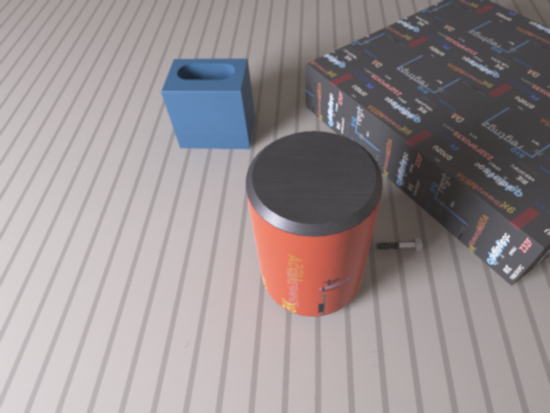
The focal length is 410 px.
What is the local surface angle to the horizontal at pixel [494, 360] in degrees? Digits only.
0

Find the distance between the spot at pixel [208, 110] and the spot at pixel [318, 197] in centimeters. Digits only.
18

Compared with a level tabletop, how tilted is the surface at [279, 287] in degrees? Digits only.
90

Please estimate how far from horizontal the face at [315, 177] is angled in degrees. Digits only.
0

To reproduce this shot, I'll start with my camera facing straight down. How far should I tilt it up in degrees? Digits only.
37

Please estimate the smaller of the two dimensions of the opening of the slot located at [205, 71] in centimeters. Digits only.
2

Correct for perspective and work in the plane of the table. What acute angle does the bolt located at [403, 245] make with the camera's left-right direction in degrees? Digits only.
0

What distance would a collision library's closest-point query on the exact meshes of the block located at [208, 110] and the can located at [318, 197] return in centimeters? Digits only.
10

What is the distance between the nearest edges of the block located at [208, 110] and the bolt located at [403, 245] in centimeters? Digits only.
15

